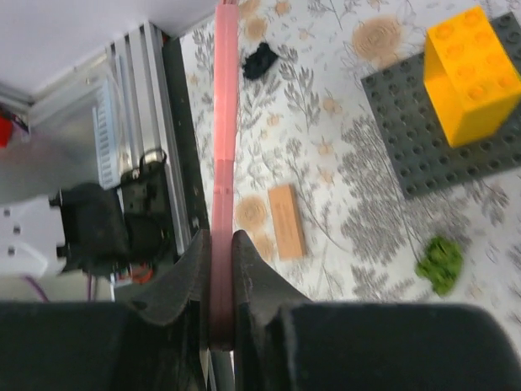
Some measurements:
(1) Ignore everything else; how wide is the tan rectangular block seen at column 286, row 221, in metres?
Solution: 0.027 m
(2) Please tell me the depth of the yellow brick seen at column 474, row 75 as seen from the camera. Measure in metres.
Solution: 0.225 m
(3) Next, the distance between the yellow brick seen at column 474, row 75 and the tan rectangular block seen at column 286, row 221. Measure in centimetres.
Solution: 20.1 cm
